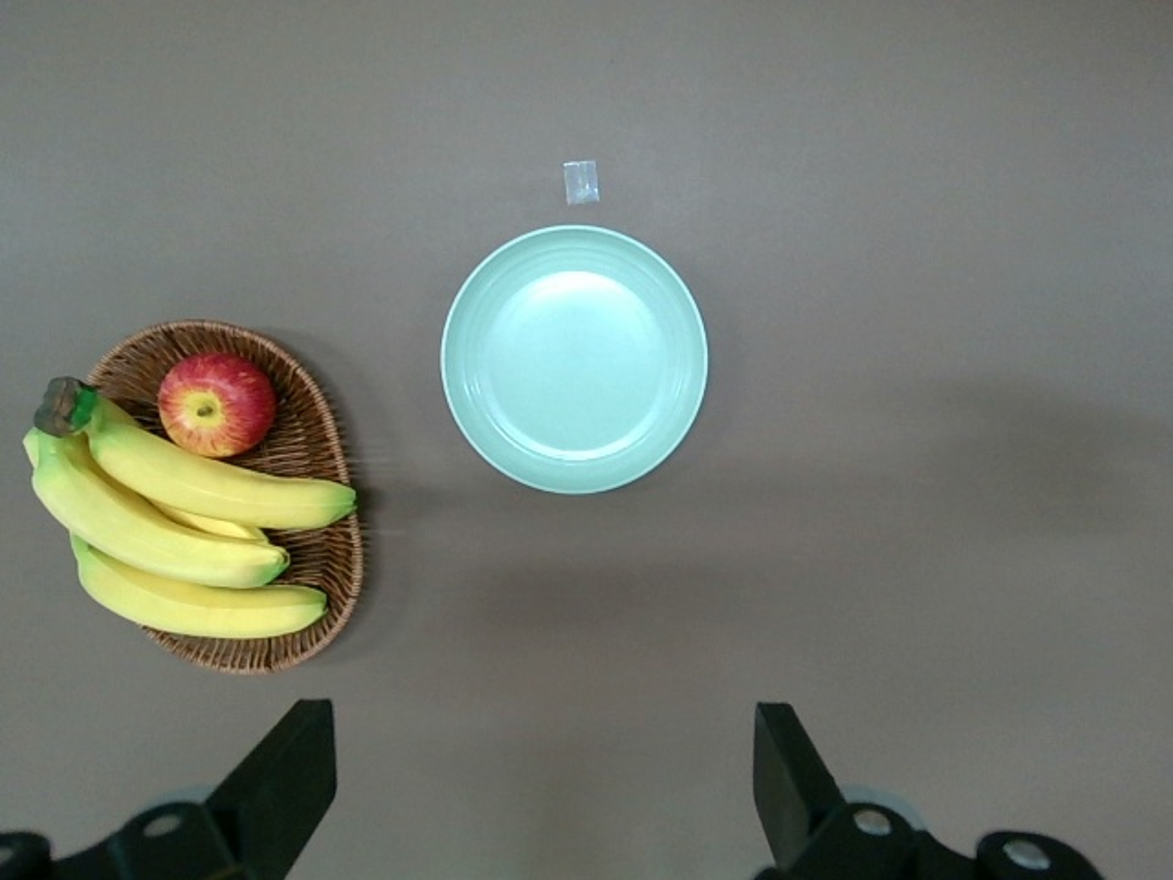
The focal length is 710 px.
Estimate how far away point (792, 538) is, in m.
0.573
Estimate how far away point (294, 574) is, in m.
0.572
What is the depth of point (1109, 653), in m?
0.586
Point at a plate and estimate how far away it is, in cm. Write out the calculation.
Location: (574, 356)
Opposite edges: (440, 360), (708, 360)
Apparent size = 708 - 440 = 268 px
Real size ≈ 19.8 cm
Depth = focal length · real size / apparent size = 710 · 19.8 / 268 = 52.5 cm
